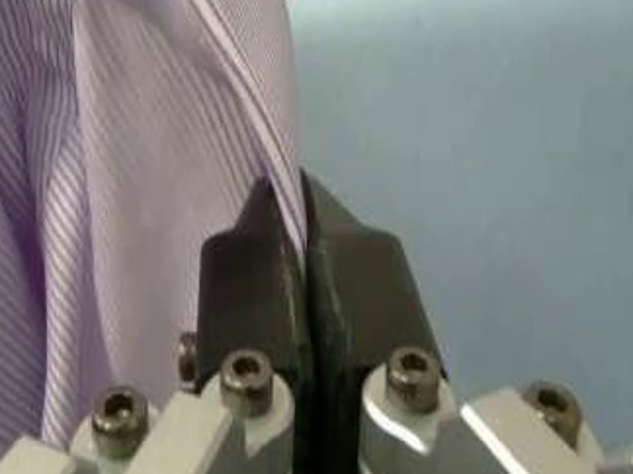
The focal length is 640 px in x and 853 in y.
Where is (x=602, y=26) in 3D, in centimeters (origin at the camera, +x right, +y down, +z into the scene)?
(17.4, -9.8, 41.7)

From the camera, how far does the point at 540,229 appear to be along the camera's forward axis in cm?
46.5

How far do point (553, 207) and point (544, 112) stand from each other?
0.051m

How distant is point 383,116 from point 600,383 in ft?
0.687

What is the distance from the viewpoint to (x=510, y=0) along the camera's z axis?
1.429ft

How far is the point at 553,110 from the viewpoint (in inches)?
17.30

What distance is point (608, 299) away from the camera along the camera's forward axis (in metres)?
0.462

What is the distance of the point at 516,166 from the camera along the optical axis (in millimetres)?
459

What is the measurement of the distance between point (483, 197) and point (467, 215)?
1.5 cm

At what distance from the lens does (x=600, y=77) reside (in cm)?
42.4

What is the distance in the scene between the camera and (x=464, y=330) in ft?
1.677

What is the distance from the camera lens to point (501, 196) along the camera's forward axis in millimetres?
469

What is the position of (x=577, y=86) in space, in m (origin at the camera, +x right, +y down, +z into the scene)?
(0.164, -0.072, 0.430)

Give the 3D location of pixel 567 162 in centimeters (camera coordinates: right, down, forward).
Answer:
(16.3, -3.7, 44.5)

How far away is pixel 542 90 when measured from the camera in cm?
43.9
